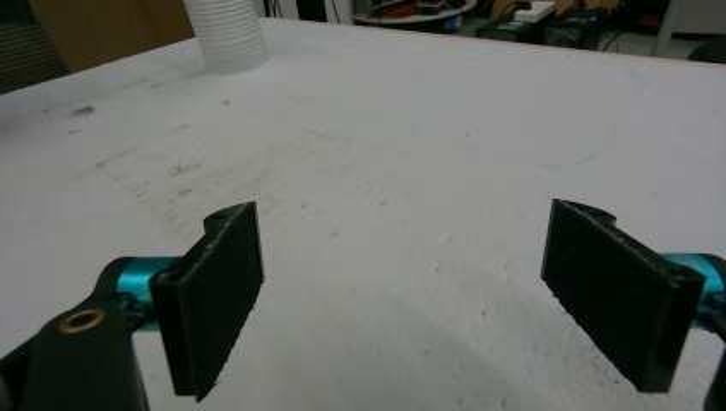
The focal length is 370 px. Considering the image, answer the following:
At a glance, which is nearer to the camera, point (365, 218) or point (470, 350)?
point (470, 350)

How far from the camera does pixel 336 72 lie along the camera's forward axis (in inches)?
14.69

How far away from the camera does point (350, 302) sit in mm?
154

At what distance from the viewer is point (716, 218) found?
0.547ft

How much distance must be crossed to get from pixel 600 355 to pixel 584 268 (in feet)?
0.202

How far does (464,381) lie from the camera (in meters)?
0.124

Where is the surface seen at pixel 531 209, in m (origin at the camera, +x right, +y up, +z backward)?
(0.084, -0.002, -0.185)

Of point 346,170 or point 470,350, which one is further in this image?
point 346,170

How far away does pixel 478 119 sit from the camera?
26.5 centimetres

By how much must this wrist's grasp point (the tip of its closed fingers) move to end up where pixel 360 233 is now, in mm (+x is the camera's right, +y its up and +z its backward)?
(-10, -8, -73)

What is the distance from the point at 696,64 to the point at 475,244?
27.9cm

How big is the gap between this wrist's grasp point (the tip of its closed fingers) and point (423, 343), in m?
0.052

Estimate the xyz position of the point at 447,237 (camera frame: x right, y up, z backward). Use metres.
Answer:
(0.040, -0.015, -0.177)

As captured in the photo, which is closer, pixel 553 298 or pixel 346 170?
pixel 553 298

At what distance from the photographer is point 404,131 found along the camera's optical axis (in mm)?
262

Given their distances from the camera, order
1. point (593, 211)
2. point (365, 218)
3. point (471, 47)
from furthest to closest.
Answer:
point (471, 47)
point (365, 218)
point (593, 211)

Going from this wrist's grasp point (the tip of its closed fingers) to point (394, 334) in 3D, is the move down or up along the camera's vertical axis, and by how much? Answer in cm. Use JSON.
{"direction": "down", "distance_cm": 4.2}

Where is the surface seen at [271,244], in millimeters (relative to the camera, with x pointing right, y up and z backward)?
(-46, -20, -187)

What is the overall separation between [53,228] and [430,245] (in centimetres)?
21.8

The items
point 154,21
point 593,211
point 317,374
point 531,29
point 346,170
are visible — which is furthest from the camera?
point 154,21

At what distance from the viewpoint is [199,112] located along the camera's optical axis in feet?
1.093

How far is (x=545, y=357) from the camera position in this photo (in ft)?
0.417

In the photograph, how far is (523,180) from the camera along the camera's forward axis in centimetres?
20.4

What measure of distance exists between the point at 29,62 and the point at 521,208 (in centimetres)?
175.2

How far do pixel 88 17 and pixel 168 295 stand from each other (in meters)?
1.838

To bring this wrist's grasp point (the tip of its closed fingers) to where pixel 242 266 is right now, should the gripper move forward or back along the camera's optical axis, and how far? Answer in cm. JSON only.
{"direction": "back", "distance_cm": 2.5}

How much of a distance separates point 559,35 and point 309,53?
138.0 centimetres
